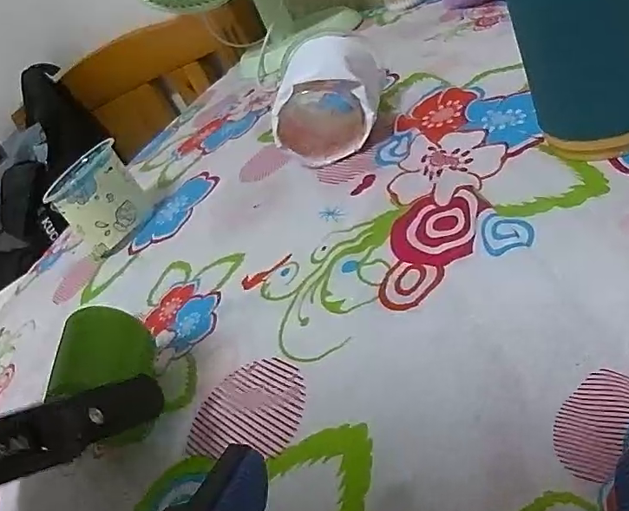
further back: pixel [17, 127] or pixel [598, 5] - Pixel [17, 127]
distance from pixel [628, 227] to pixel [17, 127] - 62.9 in
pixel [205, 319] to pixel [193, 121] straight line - 15.6 in
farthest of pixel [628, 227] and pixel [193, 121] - Pixel [193, 121]
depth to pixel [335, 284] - 9.7 in
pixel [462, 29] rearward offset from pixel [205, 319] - 6.9 in
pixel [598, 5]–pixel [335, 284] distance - 6.7 in
